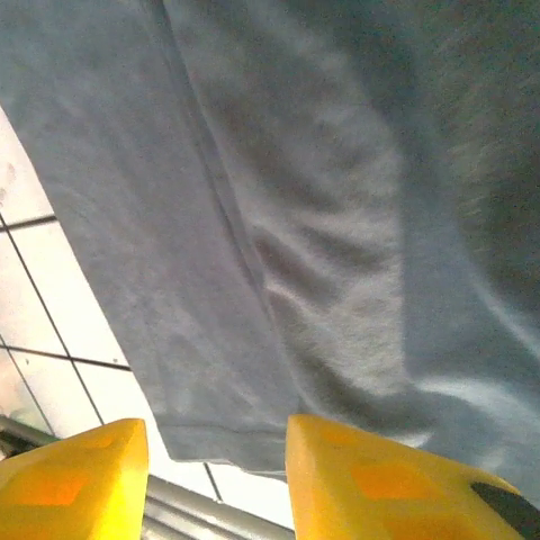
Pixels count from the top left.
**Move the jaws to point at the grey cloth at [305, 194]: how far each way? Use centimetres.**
right 3.0 and up 3.1

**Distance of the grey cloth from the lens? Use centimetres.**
14.7

